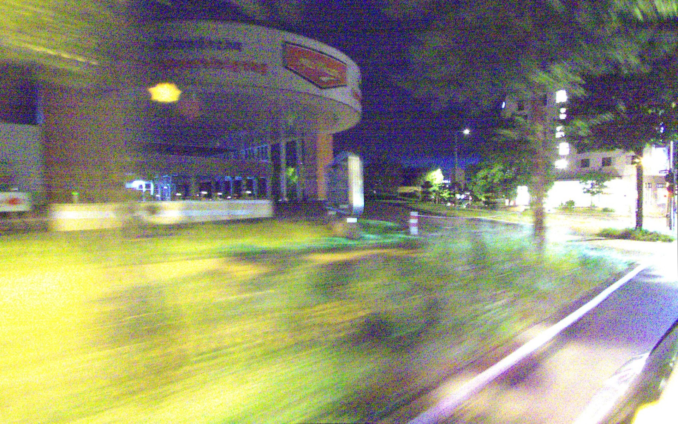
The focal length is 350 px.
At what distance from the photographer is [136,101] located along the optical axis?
2638 millimetres

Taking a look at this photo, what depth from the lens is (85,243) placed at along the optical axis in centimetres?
859

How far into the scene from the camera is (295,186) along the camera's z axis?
61943 millimetres

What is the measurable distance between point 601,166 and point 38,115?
72.1 metres

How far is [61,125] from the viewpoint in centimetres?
3115

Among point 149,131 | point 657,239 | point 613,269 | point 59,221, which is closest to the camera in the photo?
point 613,269

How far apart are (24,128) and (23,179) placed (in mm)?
4125

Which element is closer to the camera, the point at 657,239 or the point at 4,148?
the point at 657,239

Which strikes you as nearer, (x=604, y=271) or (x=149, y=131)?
(x=604, y=271)

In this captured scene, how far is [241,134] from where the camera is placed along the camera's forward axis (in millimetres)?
54065

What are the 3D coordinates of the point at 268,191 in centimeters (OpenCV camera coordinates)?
(-1192, -282, 6371)

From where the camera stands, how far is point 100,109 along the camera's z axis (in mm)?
2394

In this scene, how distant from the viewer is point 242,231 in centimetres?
1177

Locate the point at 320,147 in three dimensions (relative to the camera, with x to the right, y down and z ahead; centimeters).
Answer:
(-215, -881, 5285)

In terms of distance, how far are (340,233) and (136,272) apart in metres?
7.39

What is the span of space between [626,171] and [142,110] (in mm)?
67125

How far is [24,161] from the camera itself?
97.1 ft

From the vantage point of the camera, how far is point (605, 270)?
722 centimetres

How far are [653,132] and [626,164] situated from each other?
47.3 m

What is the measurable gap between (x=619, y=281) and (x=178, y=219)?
13919mm

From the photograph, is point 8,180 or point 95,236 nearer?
point 95,236

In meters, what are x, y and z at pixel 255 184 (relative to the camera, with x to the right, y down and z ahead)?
(-15.12, -4.27, 66.84)

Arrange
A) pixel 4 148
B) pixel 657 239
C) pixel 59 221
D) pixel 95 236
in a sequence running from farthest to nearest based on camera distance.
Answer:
pixel 4 148 > pixel 657 239 > pixel 59 221 > pixel 95 236
